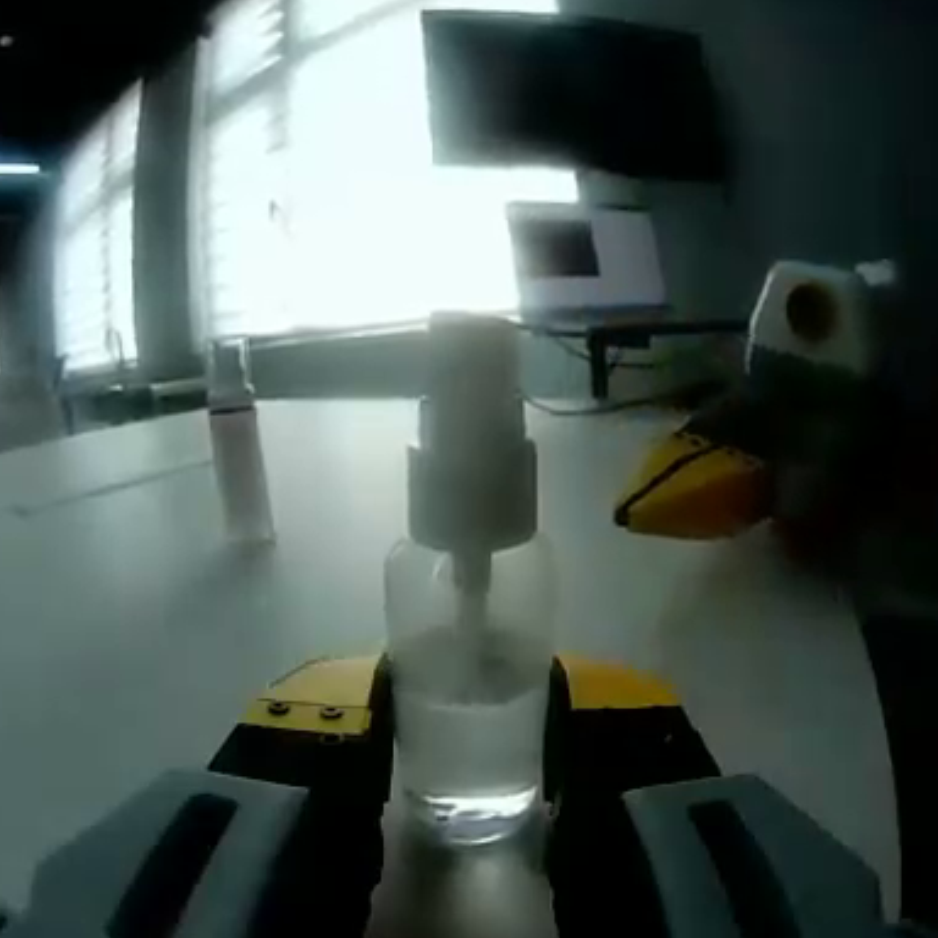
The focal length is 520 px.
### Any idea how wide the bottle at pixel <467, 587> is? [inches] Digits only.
1

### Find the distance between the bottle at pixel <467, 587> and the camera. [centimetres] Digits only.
8

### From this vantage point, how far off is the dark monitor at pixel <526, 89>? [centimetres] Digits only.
79

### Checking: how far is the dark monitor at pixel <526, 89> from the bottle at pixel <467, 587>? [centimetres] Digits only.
98

